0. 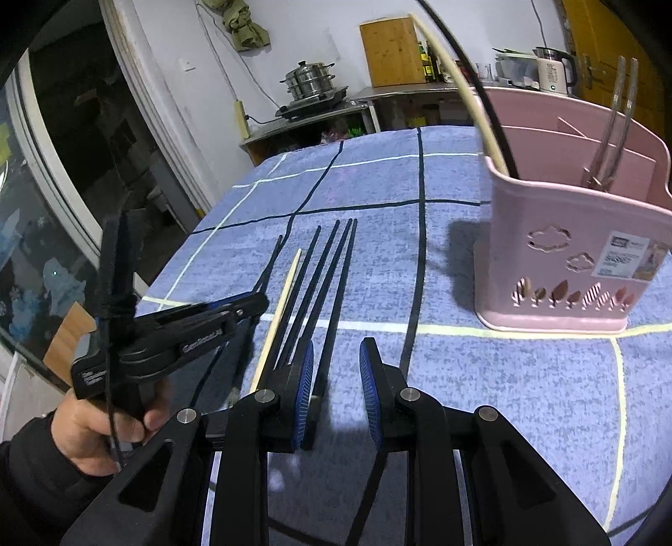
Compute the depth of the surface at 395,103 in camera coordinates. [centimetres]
112.6 centimeters

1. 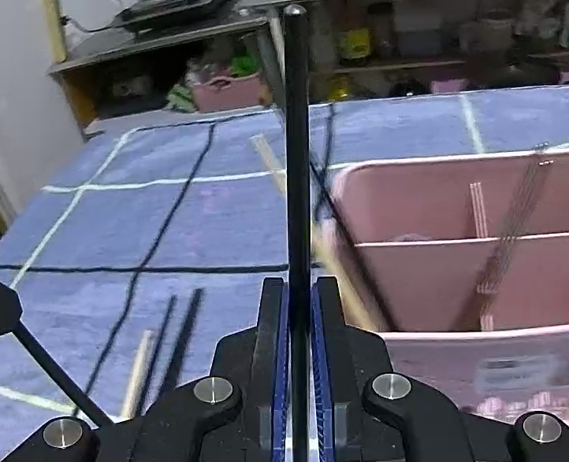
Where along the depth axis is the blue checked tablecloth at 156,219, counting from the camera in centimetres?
51.3 centimeters

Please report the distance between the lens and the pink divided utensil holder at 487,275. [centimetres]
22.3 centimeters

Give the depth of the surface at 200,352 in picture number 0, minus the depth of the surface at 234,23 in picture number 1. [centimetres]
-104.2 centimeters

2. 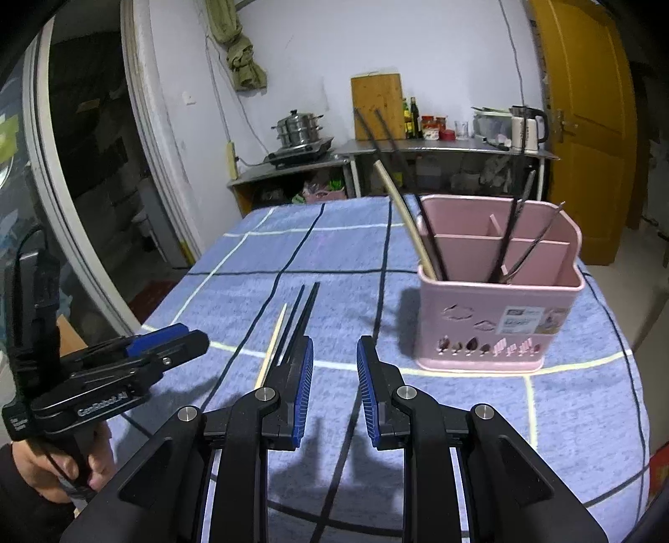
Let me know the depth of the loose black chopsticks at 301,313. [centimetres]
33.1 centimeters

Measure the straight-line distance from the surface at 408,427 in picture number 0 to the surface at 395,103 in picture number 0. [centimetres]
149.9 centimeters

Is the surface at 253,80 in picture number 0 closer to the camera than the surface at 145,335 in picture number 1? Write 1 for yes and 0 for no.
0

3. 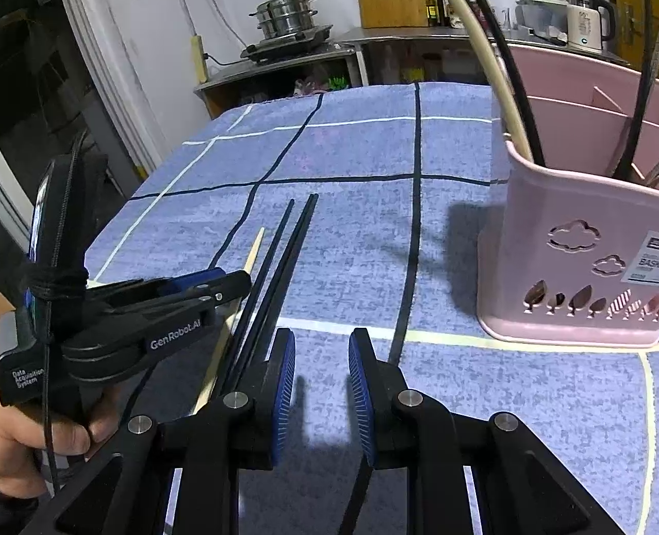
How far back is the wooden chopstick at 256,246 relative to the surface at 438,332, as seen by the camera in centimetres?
8.9 centimeters

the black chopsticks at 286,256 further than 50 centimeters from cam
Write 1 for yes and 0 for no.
0

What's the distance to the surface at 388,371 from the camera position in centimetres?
9.4 centimeters

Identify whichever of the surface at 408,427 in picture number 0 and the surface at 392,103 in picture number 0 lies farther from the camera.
the surface at 392,103 in picture number 0

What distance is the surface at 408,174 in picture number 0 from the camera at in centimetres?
32.1 centimeters

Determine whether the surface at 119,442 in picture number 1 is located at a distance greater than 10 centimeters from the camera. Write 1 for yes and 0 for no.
0

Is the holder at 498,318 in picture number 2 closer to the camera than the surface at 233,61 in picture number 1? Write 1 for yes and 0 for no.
1

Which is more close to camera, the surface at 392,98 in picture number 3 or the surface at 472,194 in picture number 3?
the surface at 472,194 in picture number 3

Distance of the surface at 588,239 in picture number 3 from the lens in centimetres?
9.9 centimeters

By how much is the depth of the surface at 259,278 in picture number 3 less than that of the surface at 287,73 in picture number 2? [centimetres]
103.0 centimeters

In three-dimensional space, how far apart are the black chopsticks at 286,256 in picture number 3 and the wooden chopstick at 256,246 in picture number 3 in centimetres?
3.5 centimeters

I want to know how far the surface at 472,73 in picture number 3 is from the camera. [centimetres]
114.0 centimeters

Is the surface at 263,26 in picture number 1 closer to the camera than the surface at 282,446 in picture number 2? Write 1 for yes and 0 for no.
0

